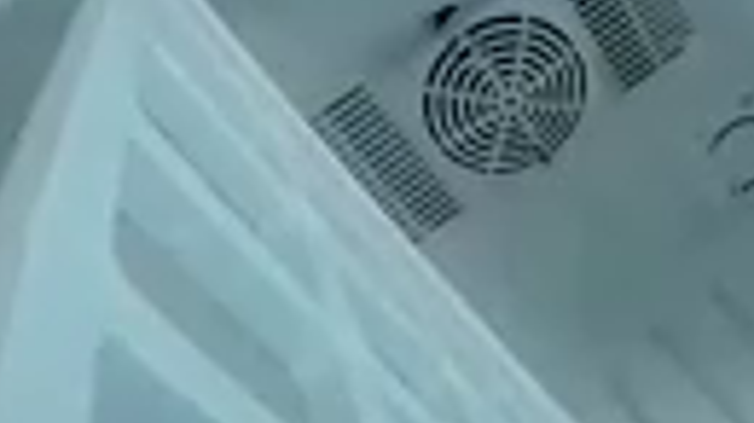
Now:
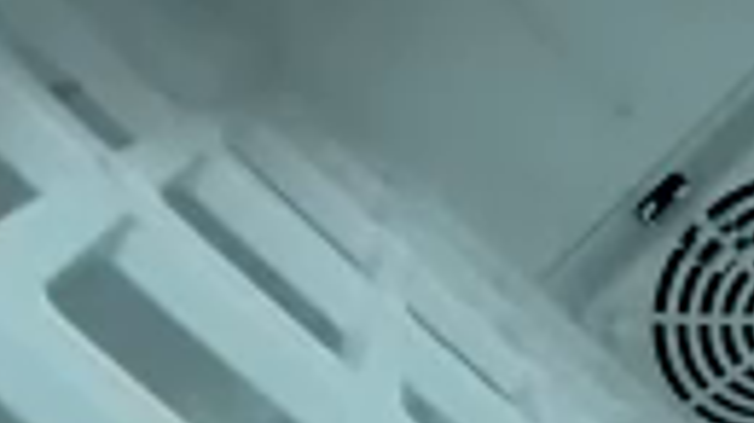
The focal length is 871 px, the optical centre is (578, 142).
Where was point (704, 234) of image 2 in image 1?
[462, 44]
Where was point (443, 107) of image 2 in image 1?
out of view
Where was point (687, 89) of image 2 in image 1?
out of view
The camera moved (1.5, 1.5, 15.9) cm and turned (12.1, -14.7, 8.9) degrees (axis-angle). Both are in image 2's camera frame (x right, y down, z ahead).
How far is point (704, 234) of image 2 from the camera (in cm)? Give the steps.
Match in image 1: (462, 44)
Lens distortion: small
Corrected for the turn = (462, 44) rotated by (-12.1, 14.7, -8.9) degrees = (687, 231)
Disparity in x = 687 − 704 = -17 px
Pixels from centre = 687 − 578 = 109 px
Depth = (focal length × move right − pixels from centre × move ahead) / disparity = (871 × 1.5 − 109 × 15.9) / (-17) = (1306.5 − 1733.1) / (-17) = -426.6 / (-17) = 25.1 cm
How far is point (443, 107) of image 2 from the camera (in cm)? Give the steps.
Match in image 1: out of view, so can't triangulate
Depth ≈ 22.6 cm
